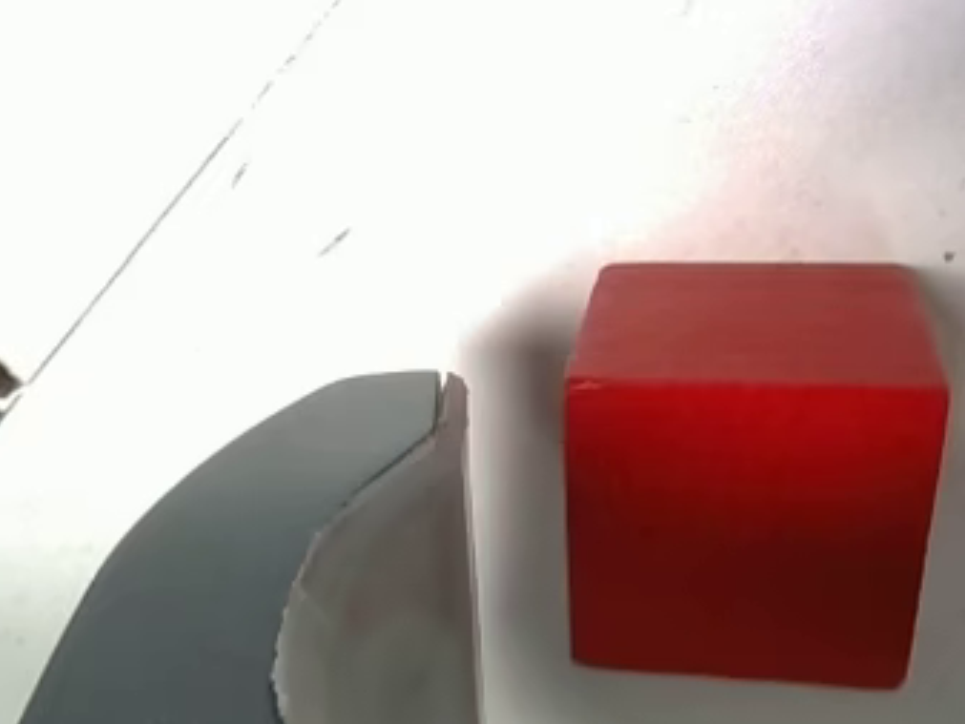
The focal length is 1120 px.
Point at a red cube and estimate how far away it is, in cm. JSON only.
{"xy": [757, 413], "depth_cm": 11.8}
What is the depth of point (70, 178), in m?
0.17
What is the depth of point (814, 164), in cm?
14.3
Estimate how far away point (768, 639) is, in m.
0.13
